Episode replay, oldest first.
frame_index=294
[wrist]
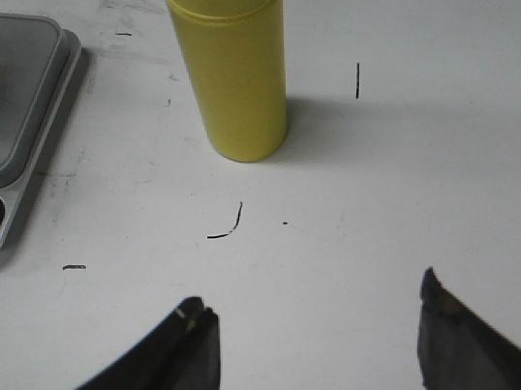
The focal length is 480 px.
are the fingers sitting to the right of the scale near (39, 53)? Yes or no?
yes
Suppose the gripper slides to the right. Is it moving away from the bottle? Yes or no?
yes
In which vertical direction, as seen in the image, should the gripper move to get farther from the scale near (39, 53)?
down
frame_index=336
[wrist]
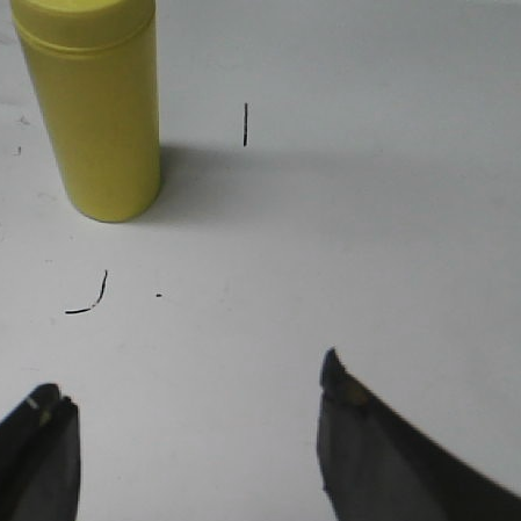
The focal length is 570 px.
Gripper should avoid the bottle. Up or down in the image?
down
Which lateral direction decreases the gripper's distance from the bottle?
left
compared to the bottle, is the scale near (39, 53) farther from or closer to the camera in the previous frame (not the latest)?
farther
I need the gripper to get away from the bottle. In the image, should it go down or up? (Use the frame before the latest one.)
down
